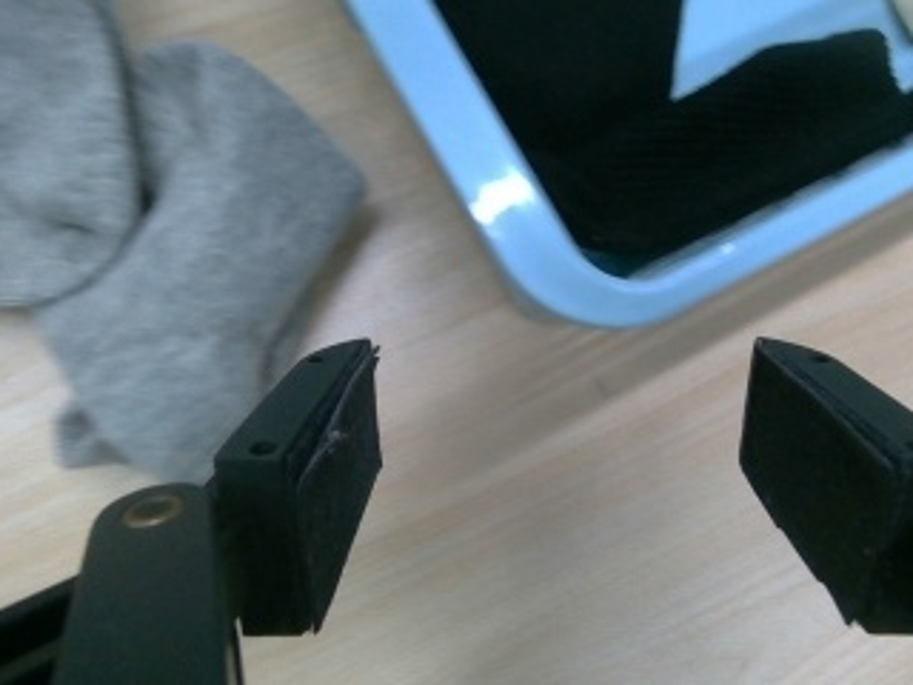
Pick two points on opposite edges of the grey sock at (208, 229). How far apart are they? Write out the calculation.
Physical size ≈ 8.7 cm
Edges: (117, 458), (267, 84)
Apparent size = √((267 − 117)² + (458 − 84)²) = 403 px
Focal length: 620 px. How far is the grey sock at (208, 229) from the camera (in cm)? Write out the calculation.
Distance from the camera = focal length × physical size ÷ apparent size = 620 × 8.7 ÷ 403 = 13.4 cm
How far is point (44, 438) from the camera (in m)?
0.153
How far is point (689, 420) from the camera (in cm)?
17.8
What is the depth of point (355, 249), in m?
0.167
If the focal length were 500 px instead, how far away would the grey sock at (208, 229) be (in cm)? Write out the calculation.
Distance from the camera = focal length × physical size ÷ apparent size = 500 × 8.7 ÷ 403 = 10.8 cm
